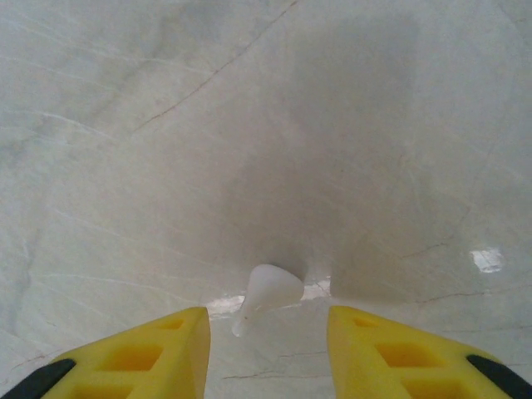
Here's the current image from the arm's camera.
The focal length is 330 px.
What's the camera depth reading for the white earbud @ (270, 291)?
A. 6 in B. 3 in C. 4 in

C

